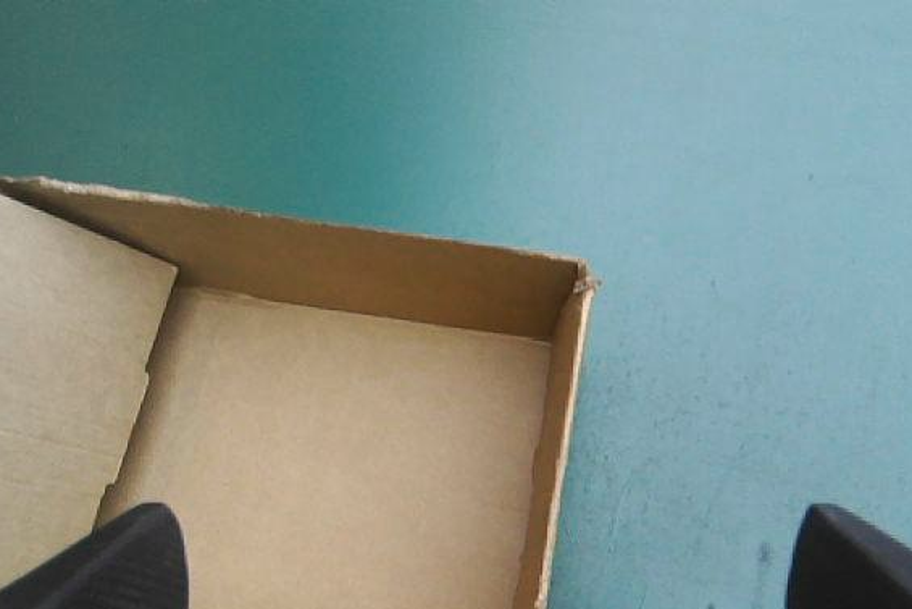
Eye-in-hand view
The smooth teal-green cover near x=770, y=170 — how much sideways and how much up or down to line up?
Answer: 16.5 centimeters to the right, then 0.7 centimeters up.
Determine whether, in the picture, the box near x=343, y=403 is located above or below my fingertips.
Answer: Above.
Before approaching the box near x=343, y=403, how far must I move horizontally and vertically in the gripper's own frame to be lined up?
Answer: 7.4 centimeters to the left, then 10.5 centimeters down.
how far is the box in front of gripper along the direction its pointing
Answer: 28.7 centimeters.
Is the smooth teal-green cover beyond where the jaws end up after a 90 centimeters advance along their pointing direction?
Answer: No.
